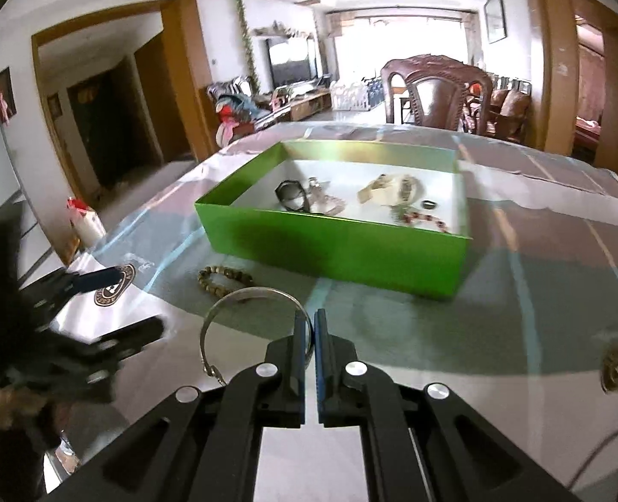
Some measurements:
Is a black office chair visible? No
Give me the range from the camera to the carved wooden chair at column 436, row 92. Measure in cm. Approximately 77.4 centimetres
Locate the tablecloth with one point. column 528, row 314
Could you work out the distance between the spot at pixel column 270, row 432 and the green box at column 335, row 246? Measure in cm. Approximately 15.8 centimetres
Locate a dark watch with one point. column 291, row 195
